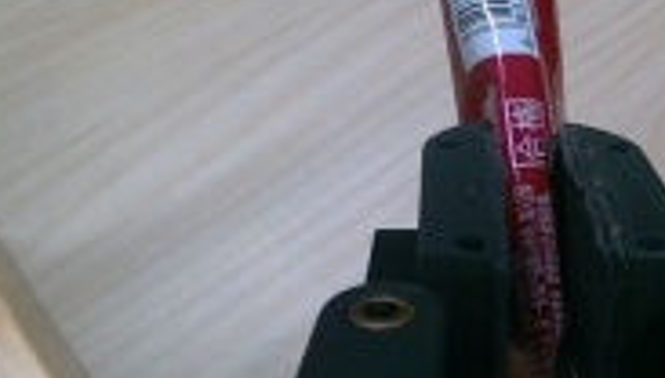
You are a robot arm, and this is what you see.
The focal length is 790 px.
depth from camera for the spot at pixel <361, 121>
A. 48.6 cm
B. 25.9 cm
B
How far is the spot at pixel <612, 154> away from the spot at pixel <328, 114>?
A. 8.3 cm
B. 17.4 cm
B
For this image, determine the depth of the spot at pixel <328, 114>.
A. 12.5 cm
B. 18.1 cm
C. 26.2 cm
C
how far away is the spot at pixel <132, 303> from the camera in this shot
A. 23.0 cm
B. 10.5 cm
A
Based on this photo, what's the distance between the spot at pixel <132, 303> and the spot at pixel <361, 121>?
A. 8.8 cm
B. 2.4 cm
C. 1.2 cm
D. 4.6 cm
A
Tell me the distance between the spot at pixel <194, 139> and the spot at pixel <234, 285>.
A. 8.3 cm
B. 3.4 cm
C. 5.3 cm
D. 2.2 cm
C
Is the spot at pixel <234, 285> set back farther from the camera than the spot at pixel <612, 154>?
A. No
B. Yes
B
